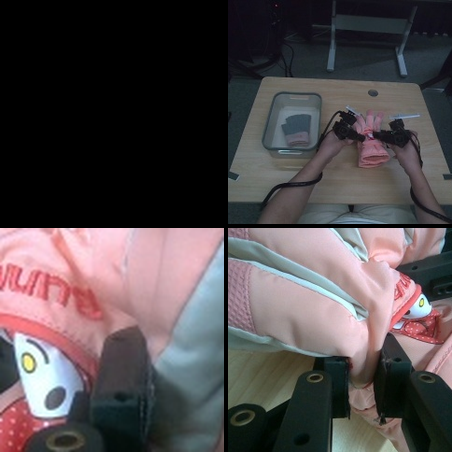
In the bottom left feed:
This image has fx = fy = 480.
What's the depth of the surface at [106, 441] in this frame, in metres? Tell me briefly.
The estimated depth of the surface at [106, 441] from the camera is 0.074 m.
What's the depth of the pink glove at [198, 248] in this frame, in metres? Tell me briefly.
The estimated depth of the pink glove at [198, 248] from the camera is 0.079 m.
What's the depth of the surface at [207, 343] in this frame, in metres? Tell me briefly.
The estimated depth of the surface at [207, 343] from the camera is 0.082 m.
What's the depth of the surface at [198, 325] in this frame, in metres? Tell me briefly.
The estimated depth of the surface at [198, 325] from the camera is 0.081 m.
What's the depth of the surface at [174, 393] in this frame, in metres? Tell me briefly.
The estimated depth of the surface at [174, 393] from the camera is 0.087 m.
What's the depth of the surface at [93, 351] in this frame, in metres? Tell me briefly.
The estimated depth of the surface at [93, 351] from the camera is 0.096 m.
